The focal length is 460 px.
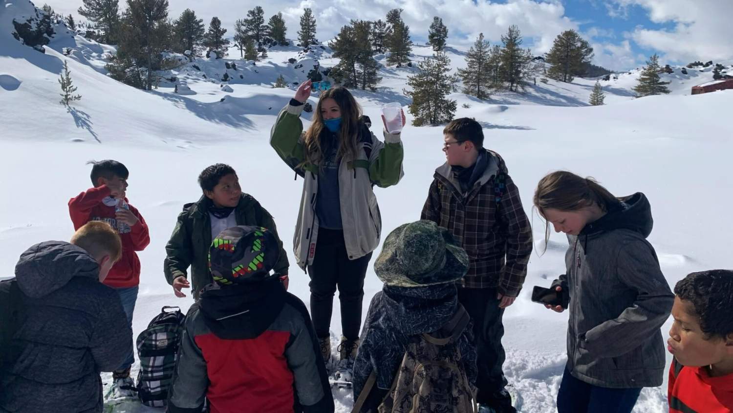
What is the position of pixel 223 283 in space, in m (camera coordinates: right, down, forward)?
(-0.51, 0.27, 1.64)

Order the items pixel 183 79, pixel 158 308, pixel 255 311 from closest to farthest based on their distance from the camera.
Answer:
pixel 255 311, pixel 158 308, pixel 183 79

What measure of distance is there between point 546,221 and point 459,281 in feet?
2.13

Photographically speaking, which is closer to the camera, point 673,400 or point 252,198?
point 673,400

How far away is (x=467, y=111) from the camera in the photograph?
2309 cm

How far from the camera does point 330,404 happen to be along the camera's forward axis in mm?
1852

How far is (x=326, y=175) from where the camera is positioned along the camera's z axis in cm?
276

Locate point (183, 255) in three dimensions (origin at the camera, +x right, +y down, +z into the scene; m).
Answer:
(-1.01, 0.27, 2.56)

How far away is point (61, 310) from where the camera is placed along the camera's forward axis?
5.39 feet

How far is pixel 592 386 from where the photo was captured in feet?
6.40

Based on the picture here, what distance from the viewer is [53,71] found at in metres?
18.0

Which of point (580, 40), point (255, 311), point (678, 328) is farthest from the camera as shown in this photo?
point (580, 40)

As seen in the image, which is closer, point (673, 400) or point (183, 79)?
point (673, 400)

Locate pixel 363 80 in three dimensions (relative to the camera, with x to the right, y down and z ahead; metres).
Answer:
(-0.18, -8.22, 30.33)

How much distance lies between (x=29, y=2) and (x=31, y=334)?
27.1m

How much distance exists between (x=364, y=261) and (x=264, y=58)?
36.6 m

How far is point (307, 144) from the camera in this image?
9.20 feet

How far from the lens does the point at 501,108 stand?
21.6 m

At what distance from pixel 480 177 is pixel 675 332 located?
1.22 m

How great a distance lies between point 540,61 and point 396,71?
15560 millimetres

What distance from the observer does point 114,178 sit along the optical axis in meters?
2.82

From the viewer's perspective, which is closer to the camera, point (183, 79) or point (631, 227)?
point (631, 227)

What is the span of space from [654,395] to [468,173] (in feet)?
5.26
